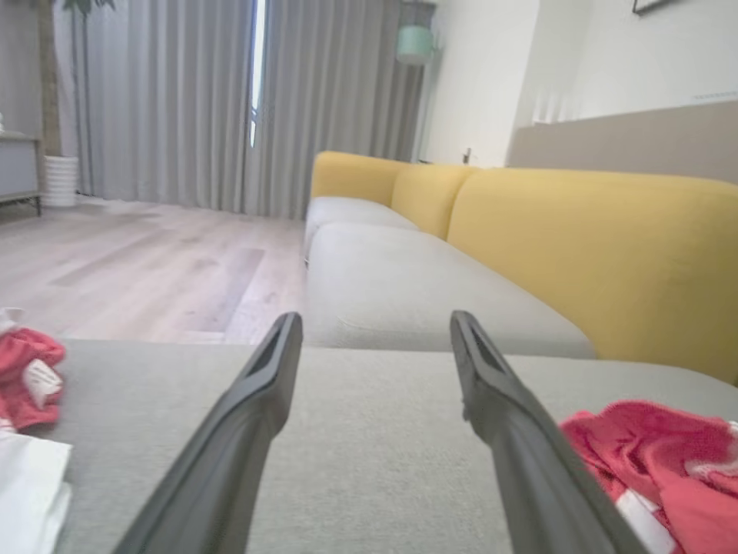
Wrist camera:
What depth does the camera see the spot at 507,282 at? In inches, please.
The camera is 39.9 inches from the spot at 507,282.
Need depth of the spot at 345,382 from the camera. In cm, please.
The spot at 345,382 sits about 38.3 centimetres away.
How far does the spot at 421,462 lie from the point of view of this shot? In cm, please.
About 28.2 centimetres.
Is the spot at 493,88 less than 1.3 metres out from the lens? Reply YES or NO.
NO
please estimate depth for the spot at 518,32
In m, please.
1.885 metres, roughly.
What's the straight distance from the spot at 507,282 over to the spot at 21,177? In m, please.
I'd say 2.773 metres.
